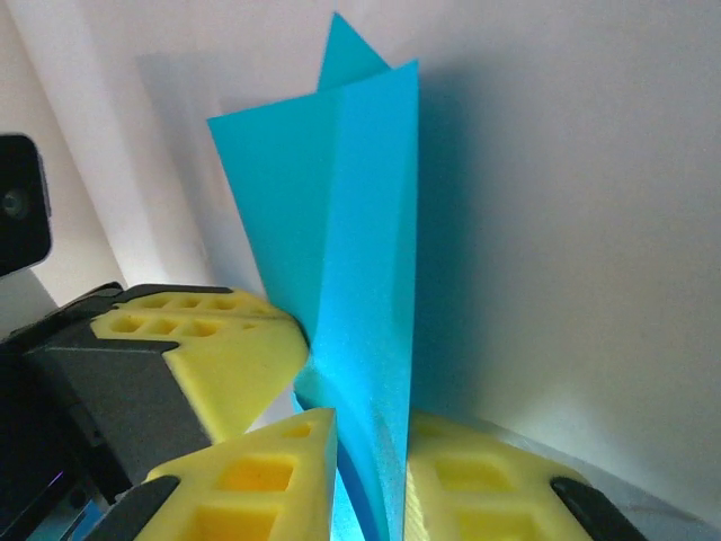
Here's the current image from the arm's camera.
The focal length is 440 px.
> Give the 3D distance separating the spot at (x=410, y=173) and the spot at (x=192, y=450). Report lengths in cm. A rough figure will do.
10 cm
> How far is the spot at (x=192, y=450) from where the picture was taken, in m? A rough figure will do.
0.12 m
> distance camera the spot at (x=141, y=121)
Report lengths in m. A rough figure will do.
0.21 m
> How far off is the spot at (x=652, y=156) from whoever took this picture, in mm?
46 mm
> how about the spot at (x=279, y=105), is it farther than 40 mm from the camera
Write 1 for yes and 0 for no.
1
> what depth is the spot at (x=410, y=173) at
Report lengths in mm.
63 mm
